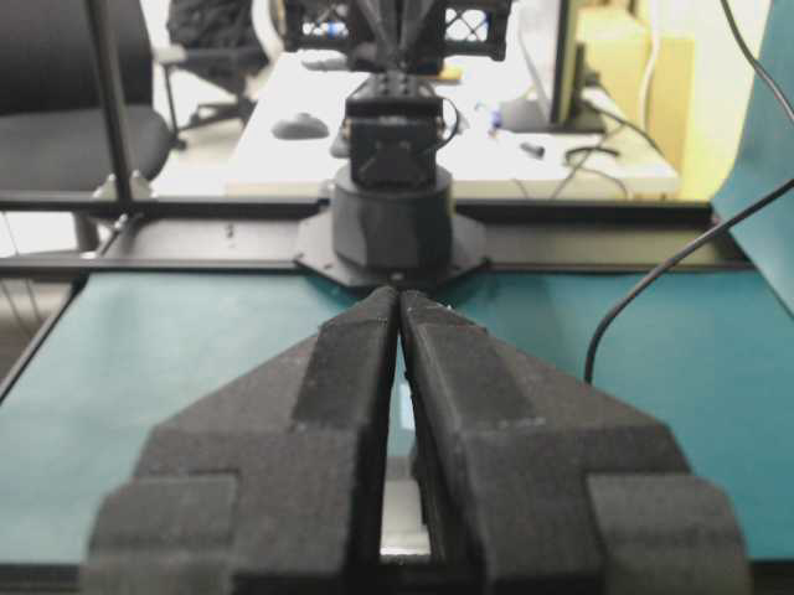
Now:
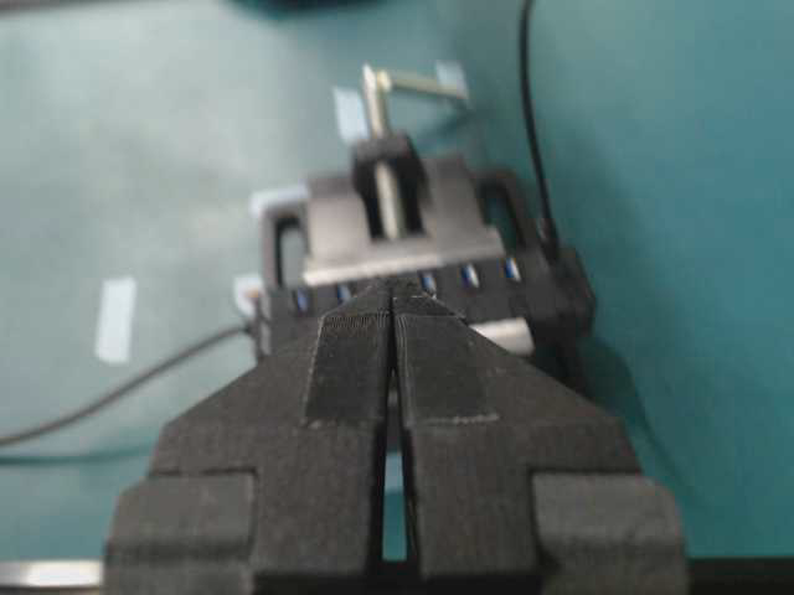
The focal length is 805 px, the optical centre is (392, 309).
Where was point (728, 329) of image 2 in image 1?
out of view
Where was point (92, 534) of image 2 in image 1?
out of view
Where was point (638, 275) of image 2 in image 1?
out of view
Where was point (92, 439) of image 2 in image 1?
out of view
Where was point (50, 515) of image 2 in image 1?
out of view
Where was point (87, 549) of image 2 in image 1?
out of view
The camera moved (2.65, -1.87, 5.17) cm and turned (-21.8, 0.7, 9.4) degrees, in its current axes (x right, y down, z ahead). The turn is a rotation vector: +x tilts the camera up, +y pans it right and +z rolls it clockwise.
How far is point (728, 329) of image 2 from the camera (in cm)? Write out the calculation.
In image 1: out of view, so can't triangulate
Depth ~ 43.0 cm
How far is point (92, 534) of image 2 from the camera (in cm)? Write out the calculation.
In image 1: out of view, so can't triangulate
Depth ~ 38.4 cm
